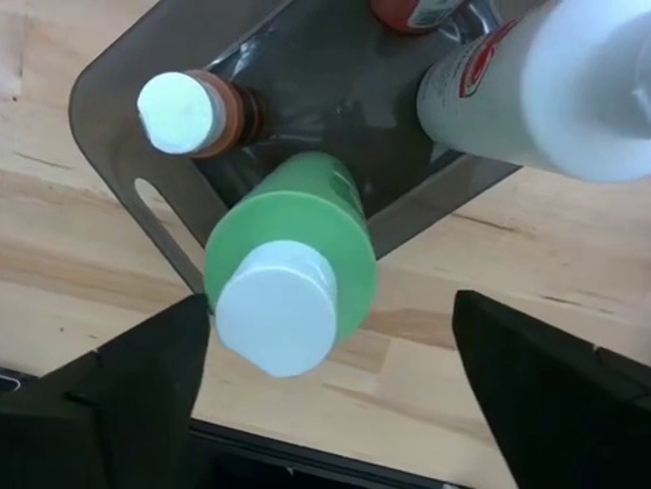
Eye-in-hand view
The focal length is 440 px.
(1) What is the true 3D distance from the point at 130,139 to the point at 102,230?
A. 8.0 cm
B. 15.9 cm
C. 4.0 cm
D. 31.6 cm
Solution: A.
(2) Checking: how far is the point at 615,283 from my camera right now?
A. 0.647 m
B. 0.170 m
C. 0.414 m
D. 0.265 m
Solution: D.
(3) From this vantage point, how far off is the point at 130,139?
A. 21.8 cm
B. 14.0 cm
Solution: A.
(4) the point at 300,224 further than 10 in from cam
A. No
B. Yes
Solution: A.
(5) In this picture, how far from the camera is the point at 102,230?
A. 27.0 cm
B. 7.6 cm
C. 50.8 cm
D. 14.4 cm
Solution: A.
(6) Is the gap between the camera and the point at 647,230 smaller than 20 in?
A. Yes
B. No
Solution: A.
